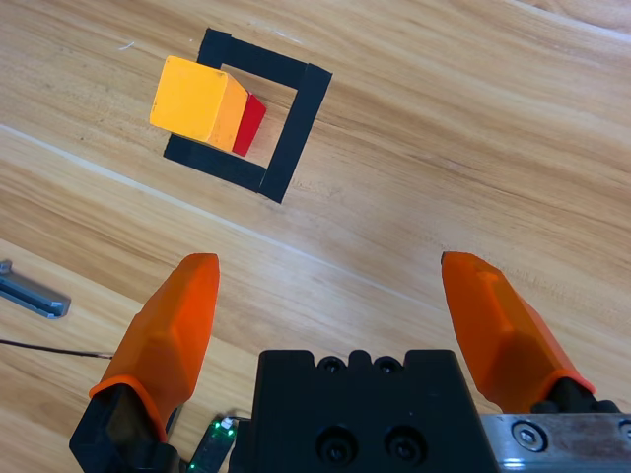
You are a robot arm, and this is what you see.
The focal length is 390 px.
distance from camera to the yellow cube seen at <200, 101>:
21.5 centimetres.
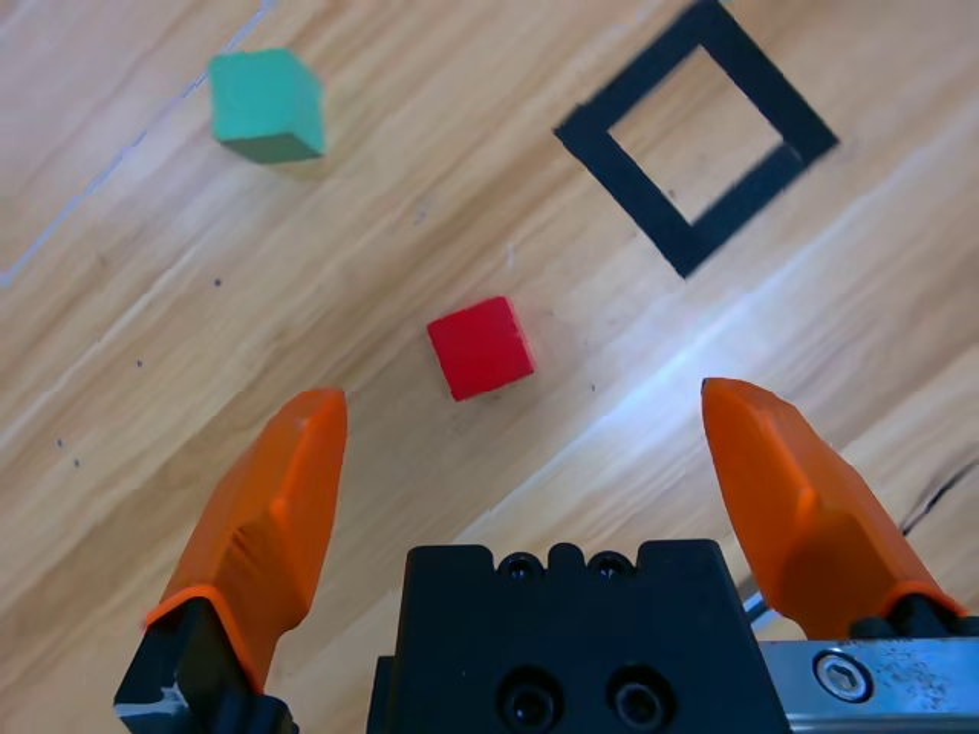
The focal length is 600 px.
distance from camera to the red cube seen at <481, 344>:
28.2 centimetres.
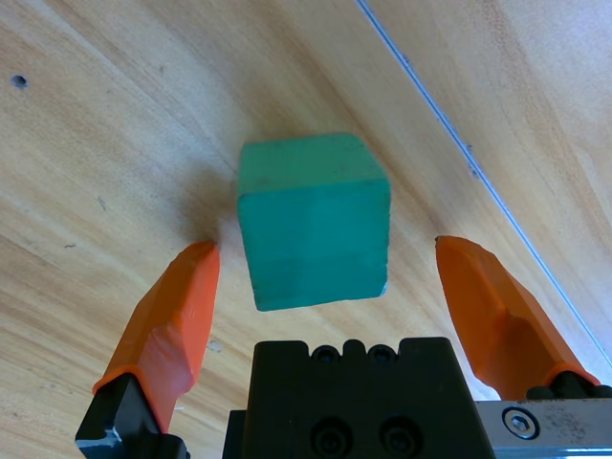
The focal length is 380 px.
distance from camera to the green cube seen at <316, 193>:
9.7 centimetres.
